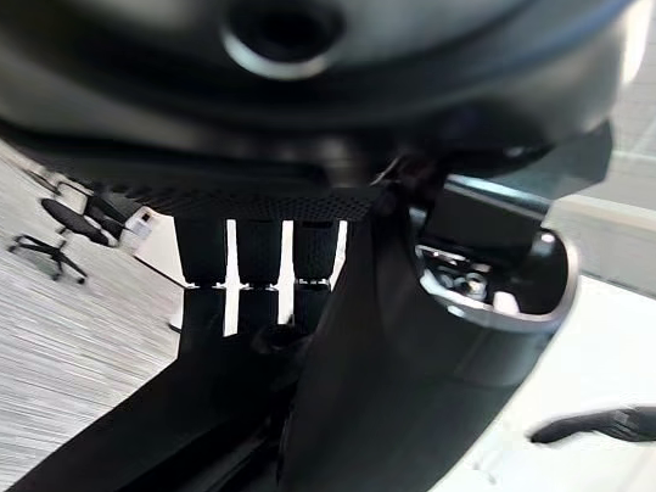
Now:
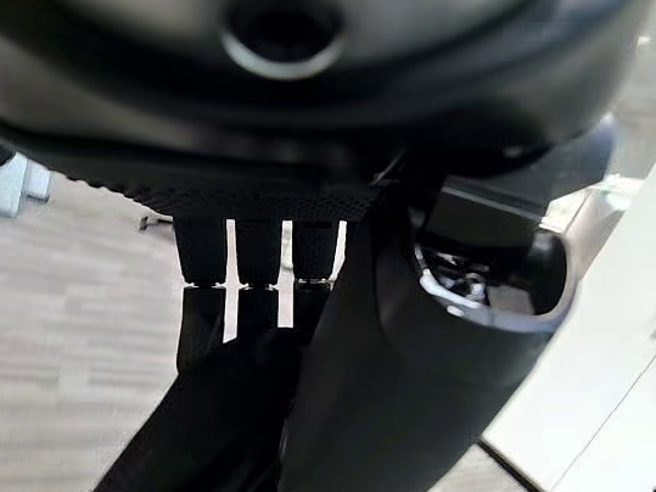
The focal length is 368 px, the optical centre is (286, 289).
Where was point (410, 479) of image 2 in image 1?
on the gripper
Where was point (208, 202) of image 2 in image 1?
on the gripper
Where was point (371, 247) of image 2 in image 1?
on the gripper
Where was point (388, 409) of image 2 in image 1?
on the gripper
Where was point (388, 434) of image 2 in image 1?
on the gripper
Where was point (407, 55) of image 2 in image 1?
on the gripper
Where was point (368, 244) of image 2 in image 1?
on the gripper
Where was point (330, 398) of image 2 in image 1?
on the gripper
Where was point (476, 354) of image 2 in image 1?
on the gripper
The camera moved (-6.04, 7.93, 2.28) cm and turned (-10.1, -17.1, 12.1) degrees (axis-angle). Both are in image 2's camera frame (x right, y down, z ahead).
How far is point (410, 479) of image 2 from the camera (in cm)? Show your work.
Same point in image 1: it moves with the camera, so can't triangulate
Estimated depth ≈ 8.1 cm
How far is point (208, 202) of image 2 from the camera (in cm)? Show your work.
Same point in image 1: it moves with the camera, so can't triangulate
Estimated depth ≈ 10.0 cm
